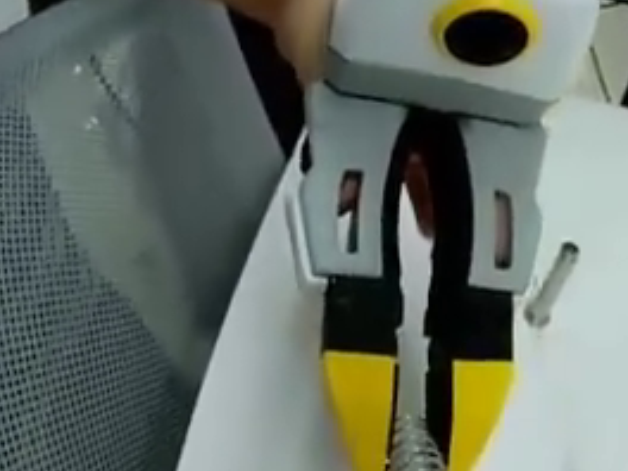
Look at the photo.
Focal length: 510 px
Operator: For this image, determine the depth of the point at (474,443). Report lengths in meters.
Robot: 0.136 m
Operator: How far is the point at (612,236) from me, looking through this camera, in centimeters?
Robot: 34.0 cm
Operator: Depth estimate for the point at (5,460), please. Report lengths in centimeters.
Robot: 17.5 cm
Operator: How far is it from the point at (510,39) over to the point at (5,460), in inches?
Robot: 9.5 in
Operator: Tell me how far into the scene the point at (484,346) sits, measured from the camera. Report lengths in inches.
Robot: 5.7 in
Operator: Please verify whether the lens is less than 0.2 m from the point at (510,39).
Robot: yes
